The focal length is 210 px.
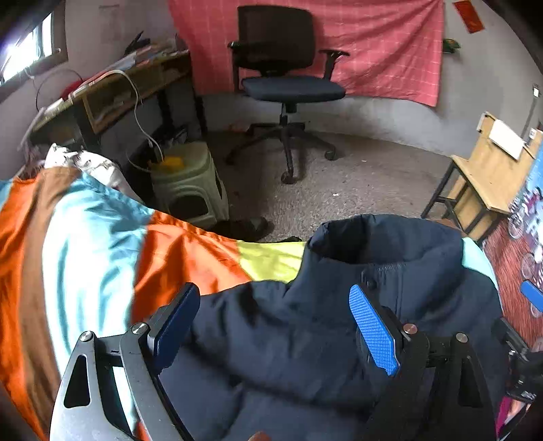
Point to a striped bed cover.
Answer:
(85, 244)

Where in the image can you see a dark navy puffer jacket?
[305, 332]

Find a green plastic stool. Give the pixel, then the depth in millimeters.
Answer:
(190, 183), 601 millimeters

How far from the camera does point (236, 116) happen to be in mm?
1292

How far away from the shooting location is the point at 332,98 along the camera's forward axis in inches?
29.20

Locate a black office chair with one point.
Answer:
(285, 78)

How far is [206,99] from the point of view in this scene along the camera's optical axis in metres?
1.17

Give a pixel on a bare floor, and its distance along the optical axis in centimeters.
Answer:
(356,176), 109.3 centimeters

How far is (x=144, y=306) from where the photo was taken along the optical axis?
0.558ft

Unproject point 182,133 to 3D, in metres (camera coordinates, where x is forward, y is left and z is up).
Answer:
(1.280, 0.671, 0.699)

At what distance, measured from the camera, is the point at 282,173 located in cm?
108.4

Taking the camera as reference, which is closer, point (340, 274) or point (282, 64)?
point (340, 274)

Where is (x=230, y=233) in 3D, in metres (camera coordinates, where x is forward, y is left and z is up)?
(0.841, 0.186, -0.011)

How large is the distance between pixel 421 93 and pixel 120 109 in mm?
1858

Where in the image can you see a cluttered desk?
(112, 92)

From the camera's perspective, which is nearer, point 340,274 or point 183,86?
point 340,274

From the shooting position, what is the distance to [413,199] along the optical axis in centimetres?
100.8

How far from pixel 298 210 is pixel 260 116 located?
2.686ft

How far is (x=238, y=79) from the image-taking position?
800mm

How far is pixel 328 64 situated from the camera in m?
0.84

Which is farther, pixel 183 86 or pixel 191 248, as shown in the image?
pixel 183 86

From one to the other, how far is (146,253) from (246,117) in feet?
4.46

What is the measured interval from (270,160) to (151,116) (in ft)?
3.04
